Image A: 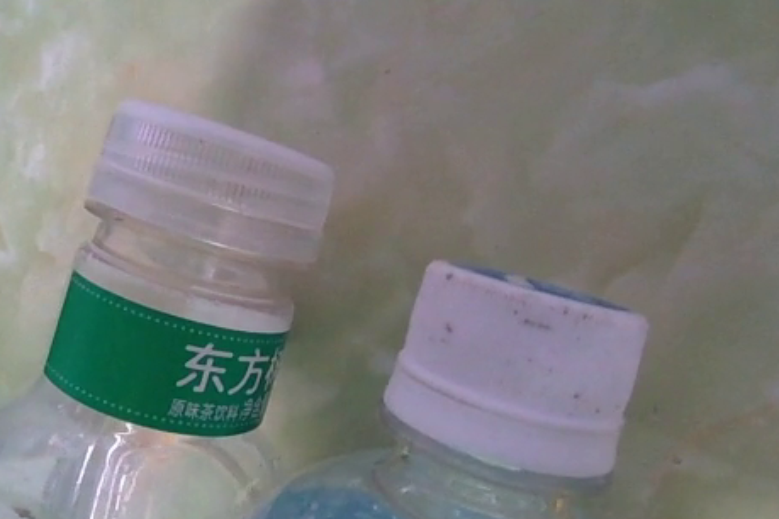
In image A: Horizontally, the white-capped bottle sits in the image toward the left.
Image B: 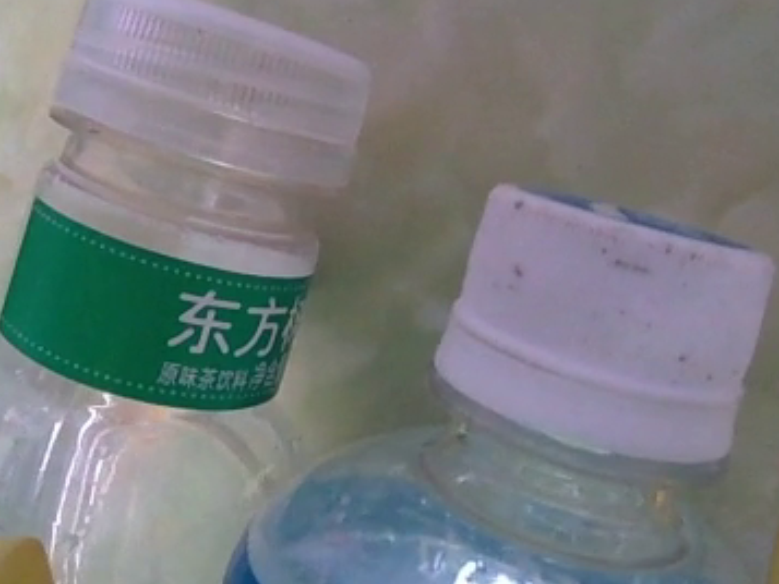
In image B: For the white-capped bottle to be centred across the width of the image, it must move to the right.
